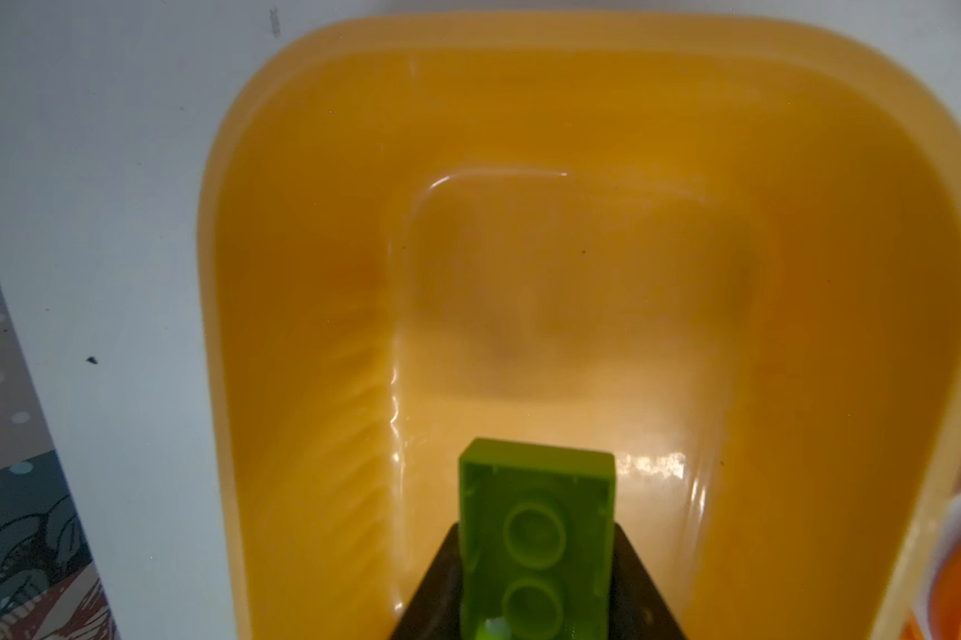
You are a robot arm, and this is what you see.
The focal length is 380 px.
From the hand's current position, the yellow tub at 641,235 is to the right.
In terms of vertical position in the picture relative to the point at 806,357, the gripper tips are further down.
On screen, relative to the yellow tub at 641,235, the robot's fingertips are lower.
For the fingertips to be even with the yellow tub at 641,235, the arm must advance 6.5 cm.
